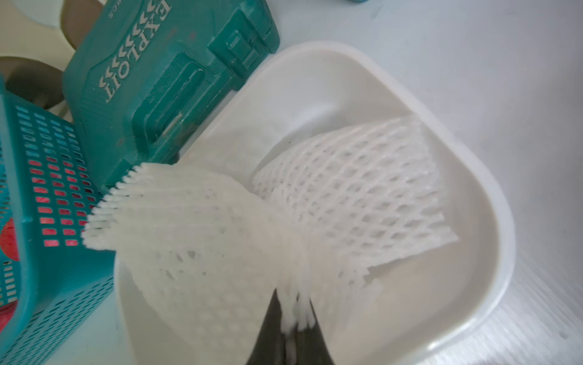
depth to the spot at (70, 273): 171 mm.
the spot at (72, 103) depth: 242 mm.
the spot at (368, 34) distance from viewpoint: 170 mm.
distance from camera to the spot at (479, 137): 136 mm.
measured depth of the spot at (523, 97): 130 mm.
